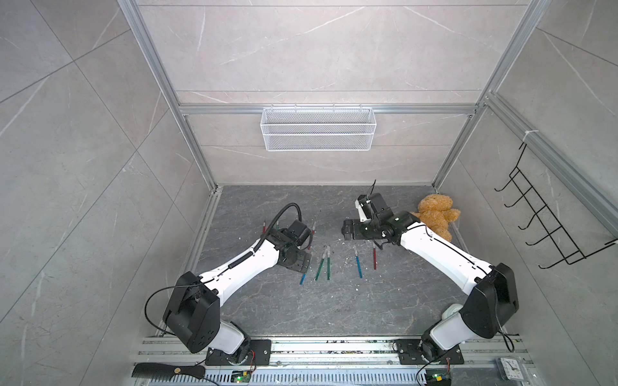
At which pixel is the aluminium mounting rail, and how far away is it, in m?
(293, 361), 0.743 m
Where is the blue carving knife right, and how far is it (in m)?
(354, 247), 0.997 m
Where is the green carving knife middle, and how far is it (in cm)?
(319, 270), 93.5 cm
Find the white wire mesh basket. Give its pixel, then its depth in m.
(287, 132), 0.899 m
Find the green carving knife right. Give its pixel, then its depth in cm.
(329, 259), 96.5 cm
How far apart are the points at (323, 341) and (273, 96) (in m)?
0.909
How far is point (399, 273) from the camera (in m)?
0.929
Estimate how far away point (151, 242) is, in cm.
81.7
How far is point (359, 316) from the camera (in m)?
0.825
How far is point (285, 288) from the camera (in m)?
0.890
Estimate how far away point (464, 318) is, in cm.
48.5
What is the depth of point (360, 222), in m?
0.754
